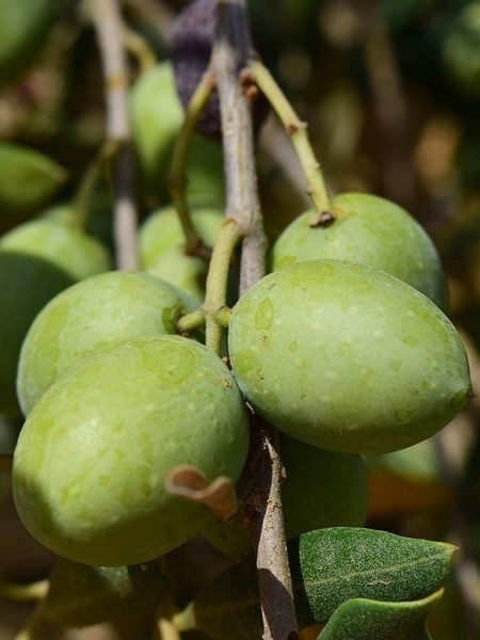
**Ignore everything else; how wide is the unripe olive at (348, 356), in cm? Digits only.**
1.7

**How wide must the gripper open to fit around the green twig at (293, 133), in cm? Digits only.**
0.2

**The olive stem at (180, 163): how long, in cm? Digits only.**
2.3

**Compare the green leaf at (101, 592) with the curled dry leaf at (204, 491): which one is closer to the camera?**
curled dry leaf

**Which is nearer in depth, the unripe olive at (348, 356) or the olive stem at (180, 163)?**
unripe olive

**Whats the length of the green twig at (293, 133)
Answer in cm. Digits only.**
1.9

